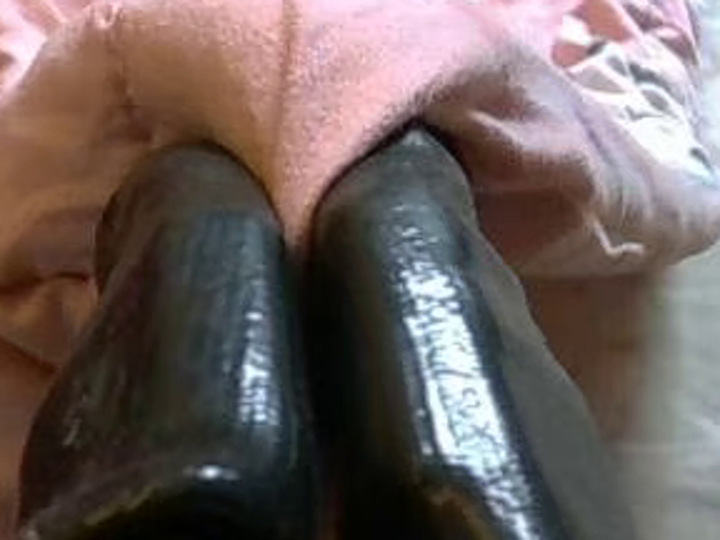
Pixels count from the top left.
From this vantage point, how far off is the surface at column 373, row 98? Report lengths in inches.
3.3in
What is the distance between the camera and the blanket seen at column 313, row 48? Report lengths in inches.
3.5in
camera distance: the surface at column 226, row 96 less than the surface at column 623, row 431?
yes
